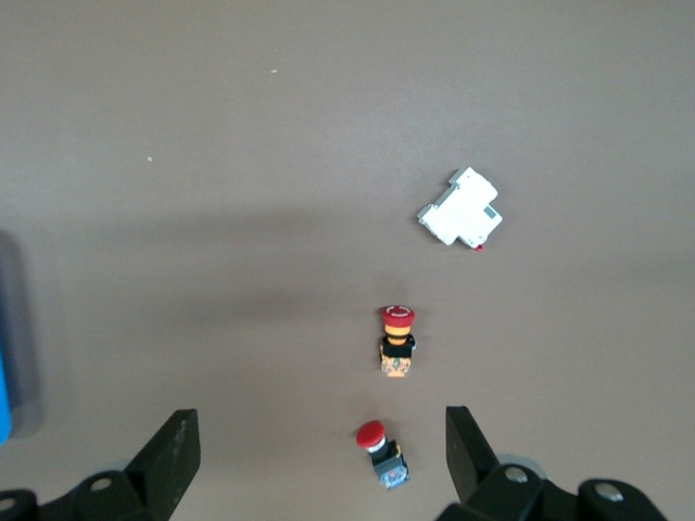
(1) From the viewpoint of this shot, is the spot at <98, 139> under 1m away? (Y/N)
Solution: Y
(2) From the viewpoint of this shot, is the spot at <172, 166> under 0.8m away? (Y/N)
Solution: Y
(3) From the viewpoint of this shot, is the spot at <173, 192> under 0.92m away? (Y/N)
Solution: Y
